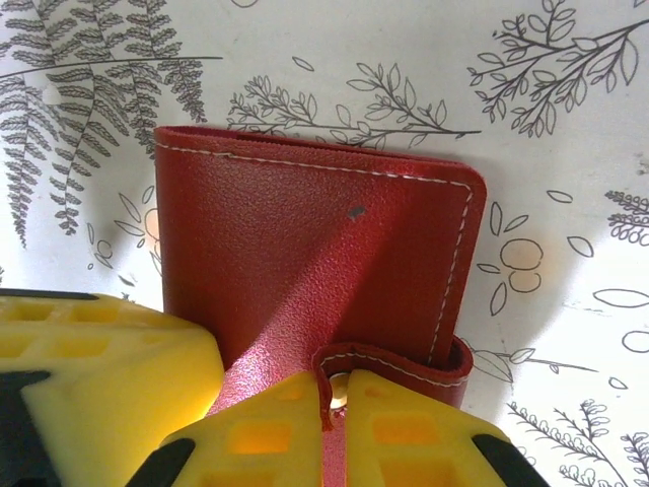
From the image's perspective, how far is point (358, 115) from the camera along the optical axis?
9.1 centimetres

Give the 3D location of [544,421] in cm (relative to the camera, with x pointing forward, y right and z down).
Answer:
(10.0, 5.5, 4.6)

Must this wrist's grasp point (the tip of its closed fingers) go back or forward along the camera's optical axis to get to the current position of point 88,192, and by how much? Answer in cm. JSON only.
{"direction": "forward", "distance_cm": 2.7}

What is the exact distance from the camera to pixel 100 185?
0.389 feet

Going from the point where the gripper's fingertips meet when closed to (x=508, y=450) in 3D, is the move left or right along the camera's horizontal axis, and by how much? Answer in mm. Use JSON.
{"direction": "right", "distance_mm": 26}

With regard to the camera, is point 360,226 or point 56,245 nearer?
point 360,226

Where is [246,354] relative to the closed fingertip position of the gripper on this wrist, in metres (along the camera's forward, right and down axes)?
(0.004, -0.021, -0.008)

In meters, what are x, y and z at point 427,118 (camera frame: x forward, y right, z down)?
(0.087, 0.022, -0.027)

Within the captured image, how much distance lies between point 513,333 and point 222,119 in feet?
0.29

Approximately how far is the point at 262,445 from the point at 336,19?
88 mm

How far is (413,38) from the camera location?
0.272 ft

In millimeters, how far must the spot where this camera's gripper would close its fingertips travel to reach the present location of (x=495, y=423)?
46

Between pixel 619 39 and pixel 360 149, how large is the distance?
0.173 feet

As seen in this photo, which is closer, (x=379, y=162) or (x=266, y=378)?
(x=379, y=162)

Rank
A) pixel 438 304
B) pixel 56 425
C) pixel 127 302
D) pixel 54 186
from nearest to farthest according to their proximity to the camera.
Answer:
pixel 56 425, pixel 438 304, pixel 127 302, pixel 54 186

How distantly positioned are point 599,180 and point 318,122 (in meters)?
0.06

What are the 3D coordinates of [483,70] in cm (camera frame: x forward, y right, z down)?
(8.1, 3.2, -3.6)

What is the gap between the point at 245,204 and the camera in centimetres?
8.5

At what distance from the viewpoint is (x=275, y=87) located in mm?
95

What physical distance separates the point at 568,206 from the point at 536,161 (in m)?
0.01

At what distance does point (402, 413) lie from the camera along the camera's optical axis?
0.233ft

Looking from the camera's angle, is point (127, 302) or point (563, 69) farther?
point (127, 302)

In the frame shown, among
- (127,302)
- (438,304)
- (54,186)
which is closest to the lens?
(438,304)

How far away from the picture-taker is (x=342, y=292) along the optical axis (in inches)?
3.39

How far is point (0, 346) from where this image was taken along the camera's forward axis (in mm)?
74

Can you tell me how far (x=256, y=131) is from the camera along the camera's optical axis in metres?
0.10

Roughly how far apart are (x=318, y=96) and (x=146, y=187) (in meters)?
0.06
